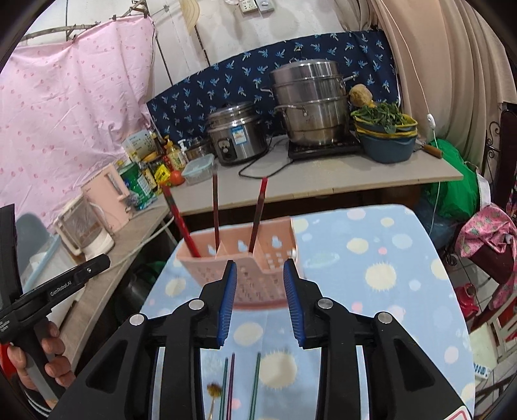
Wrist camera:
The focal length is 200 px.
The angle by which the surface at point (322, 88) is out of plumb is 4 deg.
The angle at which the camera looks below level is 31 deg.
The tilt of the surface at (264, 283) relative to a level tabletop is 89 deg.
